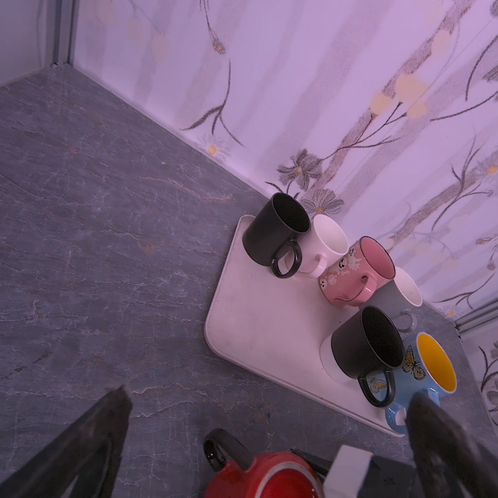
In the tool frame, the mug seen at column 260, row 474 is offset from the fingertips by 4 mm to the left, 159 mm down and 58 mm forward.
